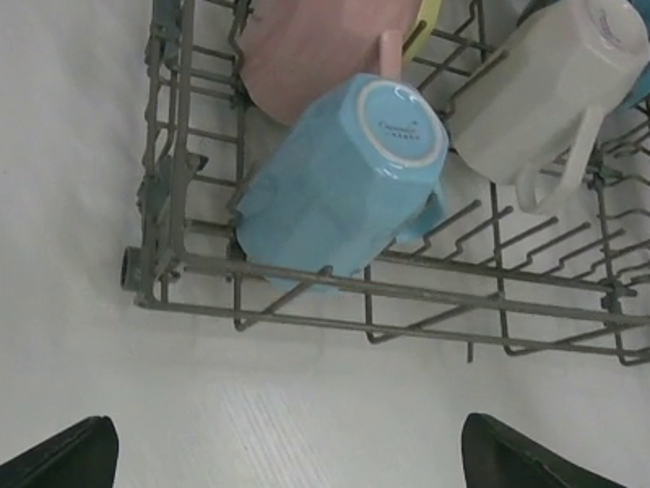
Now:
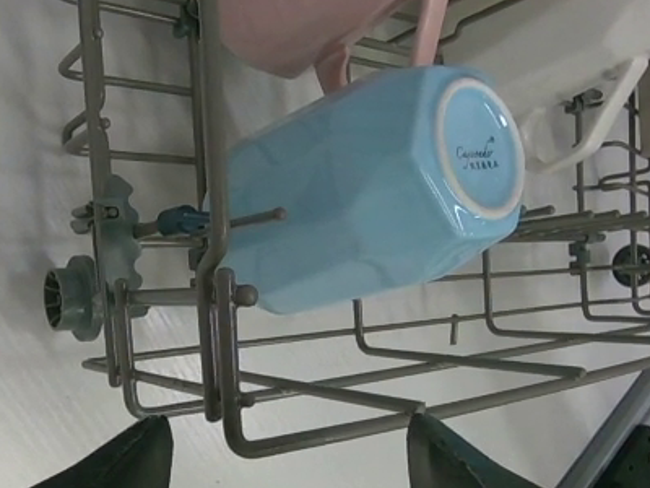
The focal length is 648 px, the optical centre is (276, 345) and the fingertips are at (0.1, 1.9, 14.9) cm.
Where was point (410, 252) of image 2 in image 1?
[351, 195]
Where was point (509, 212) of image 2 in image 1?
[428, 164]
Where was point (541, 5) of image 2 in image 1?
[506, 77]
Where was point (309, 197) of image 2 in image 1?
[284, 171]
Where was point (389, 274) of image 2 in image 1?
[341, 219]
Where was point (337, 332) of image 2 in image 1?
[348, 325]
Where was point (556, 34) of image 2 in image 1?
[521, 96]
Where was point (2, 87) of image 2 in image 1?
[115, 141]
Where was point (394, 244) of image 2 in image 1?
[339, 191]
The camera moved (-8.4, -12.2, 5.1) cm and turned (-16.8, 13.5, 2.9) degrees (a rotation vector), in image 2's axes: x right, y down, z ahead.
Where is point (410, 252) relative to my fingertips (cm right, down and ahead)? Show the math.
Match in image 1: (351, 195)
Lens distortion: small
With the camera's turn undone = (351, 195) rotated by (16.8, -13.5, -2.9) degrees = (182, -28)
Parallax in y = -28 - 252 = -280 px
Pixels from centre = -28 - 345 = -373 px
Depth = (focal length * move down - pixels from centre * move ahead) / parallax = (648 * (-12.2) - (-373) * 5.1) / (-280) = (-7905.6 - (-1902.3)) / (-280) = -6003.3 / (-280) = 21.4 cm
Right of the camera = (x - centre x) * depth / focal length = (410 - 276) * 21.4 / 648 = 4.4 cm
Down from the camera = (y - centre y) * depth / focal length = (252 - 345) * 21.4 / 648 = -3.1 cm
From the fingertips = (right, down, depth) - fingertips = (4.4, -3.1, 21.4) - (0.1, 1.9, 14.9) = (4.3, -5.0, 6.5) cm
If I closed now, would that point be between the fingertips? no
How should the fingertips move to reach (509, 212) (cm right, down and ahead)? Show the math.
Match in image 1: (428, 164)
Lens distortion: small
With the camera's turn undone = (428, 164) rotated by (16.8, -13.5, -2.9) degrees = (266, -63)
Parallax in y = -63 - 212 = -275 px
Pixels from centre = -63 - 345 = -408 px
Depth = (focal length * move down - pixels from centre * move ahead) / parallax = (648 * (-12.2) - (-408) * 5.1) / (-275) = (-7905.6 - (-2080.8)) / (-275) = -5824.8 / (-275) = 21.2 cm
Right of the camera = (x - centre x) * depth / focal length = (509 - 276) * 21.2 / 648 = 7.6 cm
Down from the camera = (y - centre y) * depth / focal length = (212 - 345) * 21.2 / 648 = -4.4 cm
From the fingertips = (right, down, depth) - fingertips = (7.6, -4.4, 21.2) - (0.1, 1.9, 14.9) = (7.5, -6.3, 6.3) cm
If I closed now, would that point be between the fingertips? no
